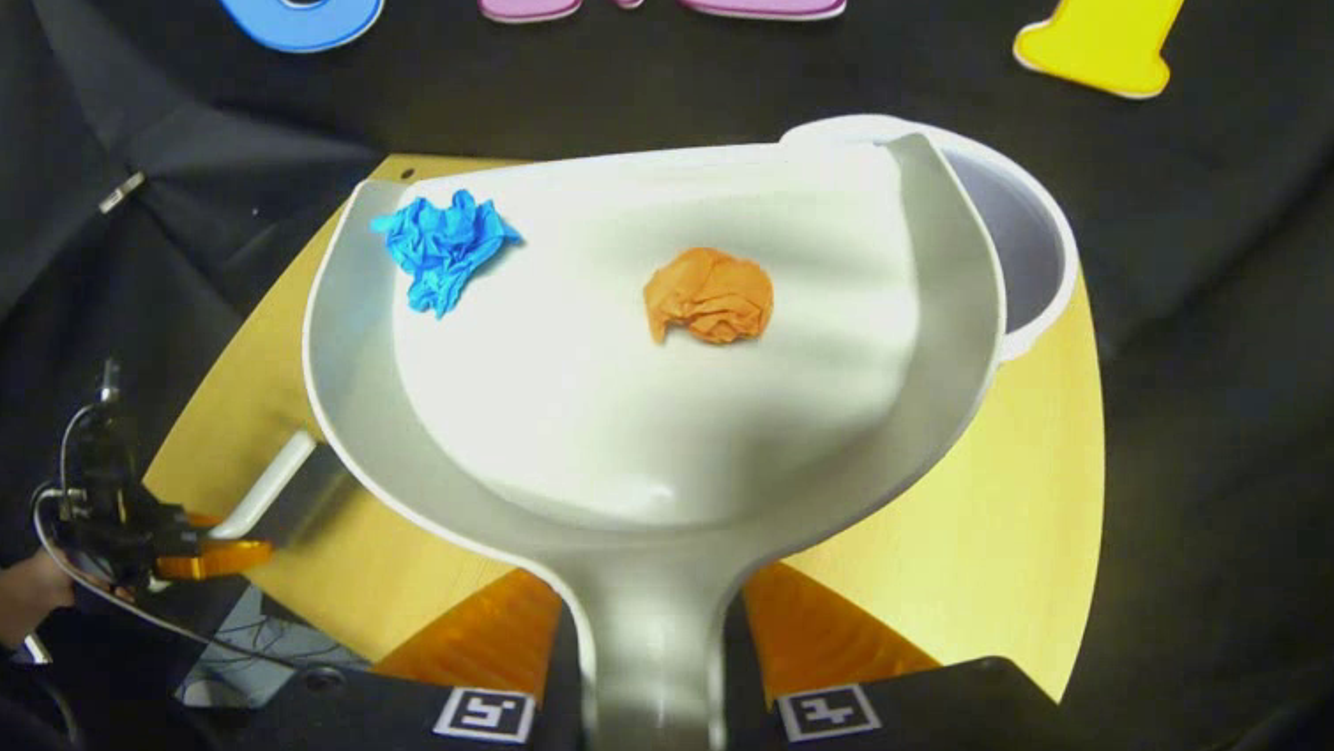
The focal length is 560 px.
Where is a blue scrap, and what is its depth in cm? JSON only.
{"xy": [446, 242], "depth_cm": 19.1}
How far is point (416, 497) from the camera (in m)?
0.131
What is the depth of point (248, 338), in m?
0.519
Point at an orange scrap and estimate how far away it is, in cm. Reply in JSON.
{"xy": [712, 287], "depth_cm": 18.0}
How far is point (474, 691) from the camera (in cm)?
7.0
